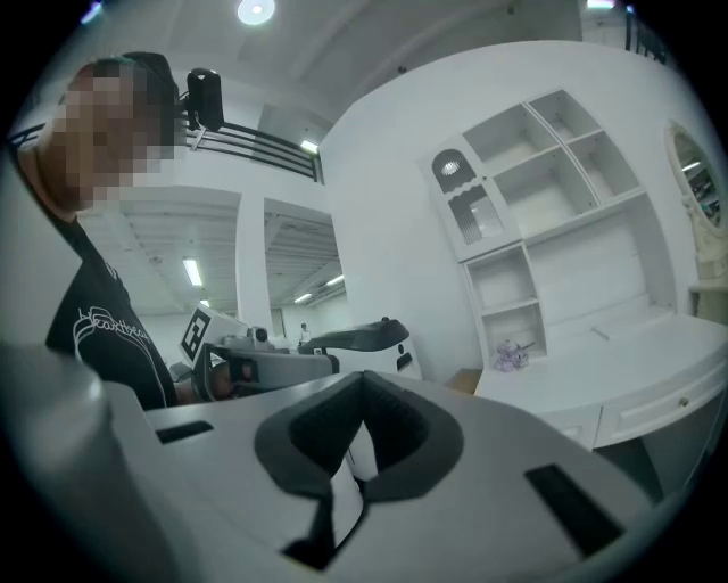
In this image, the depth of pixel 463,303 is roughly 0.95 meters.
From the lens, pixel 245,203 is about 1.22 meters away.
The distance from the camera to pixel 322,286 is 4.85 meters.
